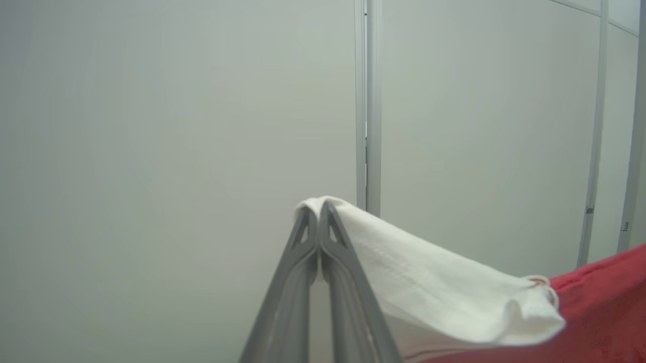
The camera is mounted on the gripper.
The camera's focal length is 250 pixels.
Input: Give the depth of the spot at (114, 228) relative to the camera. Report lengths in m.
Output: 0.509
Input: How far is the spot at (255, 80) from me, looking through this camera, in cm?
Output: 56.2
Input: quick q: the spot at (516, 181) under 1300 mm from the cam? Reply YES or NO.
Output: YES
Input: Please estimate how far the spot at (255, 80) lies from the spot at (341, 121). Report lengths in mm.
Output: 232
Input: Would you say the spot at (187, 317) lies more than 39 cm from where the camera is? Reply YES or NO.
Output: YES
